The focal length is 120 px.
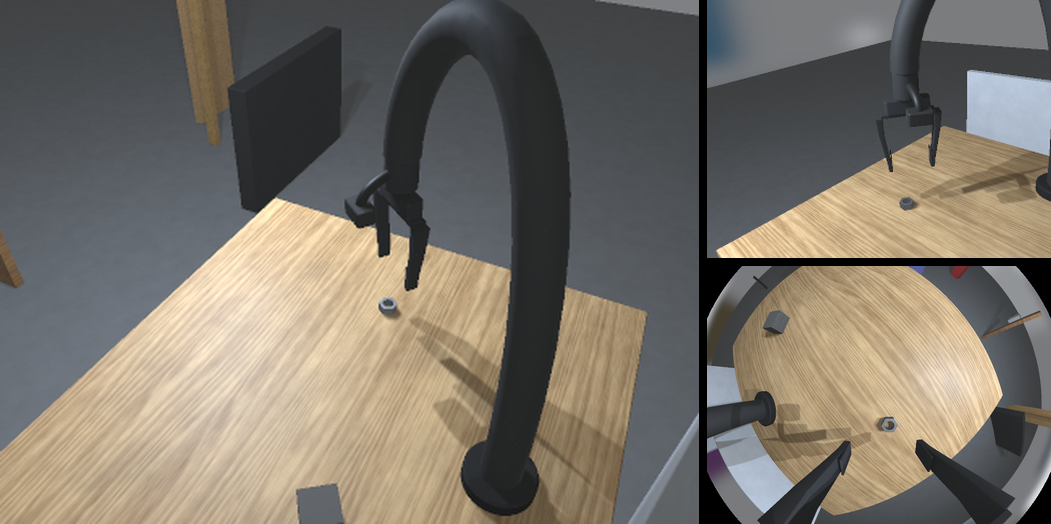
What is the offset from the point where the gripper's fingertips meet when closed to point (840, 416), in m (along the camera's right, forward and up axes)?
(-0.078, 0.088, 0.019)

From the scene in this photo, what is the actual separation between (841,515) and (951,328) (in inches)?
88.35

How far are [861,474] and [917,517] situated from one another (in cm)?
208.2

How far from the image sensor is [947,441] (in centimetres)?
22.0

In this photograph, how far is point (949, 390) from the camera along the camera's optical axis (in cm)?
21.3

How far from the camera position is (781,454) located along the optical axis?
213 millimetres

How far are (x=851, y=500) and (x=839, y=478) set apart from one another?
0.320ft

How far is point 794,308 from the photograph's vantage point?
191 mm

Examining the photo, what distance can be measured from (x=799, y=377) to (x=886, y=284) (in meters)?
0.297

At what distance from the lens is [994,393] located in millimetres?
217

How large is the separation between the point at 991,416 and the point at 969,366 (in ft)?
4.642

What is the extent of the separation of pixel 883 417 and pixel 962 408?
18.0 cm

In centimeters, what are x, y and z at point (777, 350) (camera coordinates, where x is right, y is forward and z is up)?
(-25.0, 19.7, 11.1)

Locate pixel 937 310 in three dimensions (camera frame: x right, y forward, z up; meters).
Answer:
(0.137, 0.201, 0.199)

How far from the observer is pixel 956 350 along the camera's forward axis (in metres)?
0.208

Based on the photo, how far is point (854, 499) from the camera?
0.225 metres

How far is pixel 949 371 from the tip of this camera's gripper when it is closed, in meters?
0.199

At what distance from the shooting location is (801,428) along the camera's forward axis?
210mm

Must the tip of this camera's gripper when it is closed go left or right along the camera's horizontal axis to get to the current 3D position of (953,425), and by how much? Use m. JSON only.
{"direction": "right", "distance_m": 0.160}

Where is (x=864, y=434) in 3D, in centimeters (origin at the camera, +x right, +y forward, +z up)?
(-2.7, 21.4, -7.6)

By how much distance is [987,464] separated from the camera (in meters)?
1.028
